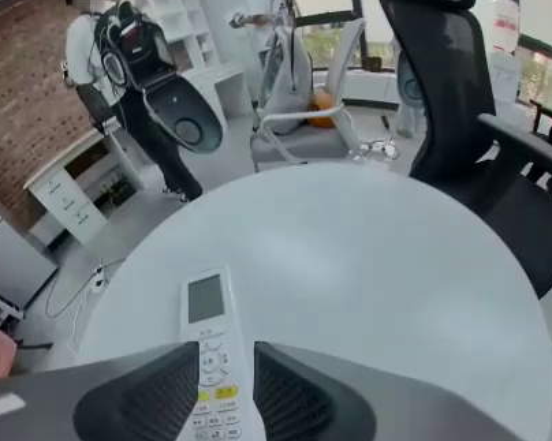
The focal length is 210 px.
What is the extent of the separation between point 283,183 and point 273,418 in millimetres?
264

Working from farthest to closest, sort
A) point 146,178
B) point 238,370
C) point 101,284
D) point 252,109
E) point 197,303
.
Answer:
point 252,109
point 146,178
point 101,284
point 197,303
point 238,370

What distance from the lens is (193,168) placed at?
197.4 cm

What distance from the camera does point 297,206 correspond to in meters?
0.259

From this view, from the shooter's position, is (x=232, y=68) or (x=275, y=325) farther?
(x=232, y=68)

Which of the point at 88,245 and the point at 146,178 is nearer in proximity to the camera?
the point at 88,245

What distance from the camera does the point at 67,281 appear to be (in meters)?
1.079

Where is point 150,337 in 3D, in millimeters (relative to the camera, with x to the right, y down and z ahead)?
(-120, 116, 158)

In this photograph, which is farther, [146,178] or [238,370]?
[146,178]

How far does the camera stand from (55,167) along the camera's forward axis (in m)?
1.066

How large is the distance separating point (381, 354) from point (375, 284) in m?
0.059

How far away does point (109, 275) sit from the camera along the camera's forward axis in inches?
43.52

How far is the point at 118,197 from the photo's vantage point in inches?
72.24

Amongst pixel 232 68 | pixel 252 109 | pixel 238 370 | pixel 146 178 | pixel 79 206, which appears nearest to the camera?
pixel 238 370

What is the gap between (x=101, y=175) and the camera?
5.711 feet

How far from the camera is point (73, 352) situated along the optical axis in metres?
0.701

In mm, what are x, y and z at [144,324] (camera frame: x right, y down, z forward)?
(-135, 109, 169)

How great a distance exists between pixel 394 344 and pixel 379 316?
0.025 m

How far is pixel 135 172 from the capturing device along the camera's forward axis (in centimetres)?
185.4

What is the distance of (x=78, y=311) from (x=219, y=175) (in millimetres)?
1564

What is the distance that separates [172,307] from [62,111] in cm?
259.5

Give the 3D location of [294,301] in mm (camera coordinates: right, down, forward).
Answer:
(18, 71, 176)

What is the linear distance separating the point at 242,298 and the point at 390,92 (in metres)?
2.885
